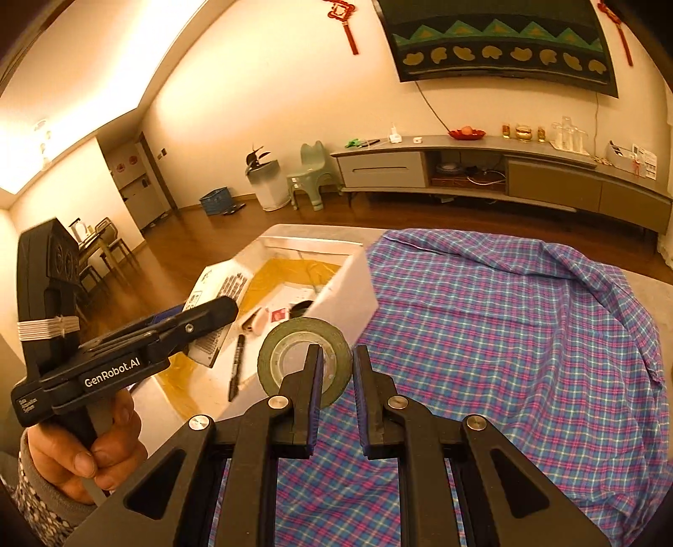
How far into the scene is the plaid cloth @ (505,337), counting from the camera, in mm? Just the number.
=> 295
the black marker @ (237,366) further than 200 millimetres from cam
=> Yes
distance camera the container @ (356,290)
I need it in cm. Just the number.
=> 34.3
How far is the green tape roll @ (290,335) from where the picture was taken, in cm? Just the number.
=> 12.3
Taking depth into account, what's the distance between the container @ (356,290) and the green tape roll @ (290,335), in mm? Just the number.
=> 226
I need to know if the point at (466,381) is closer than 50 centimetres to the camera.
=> Yes
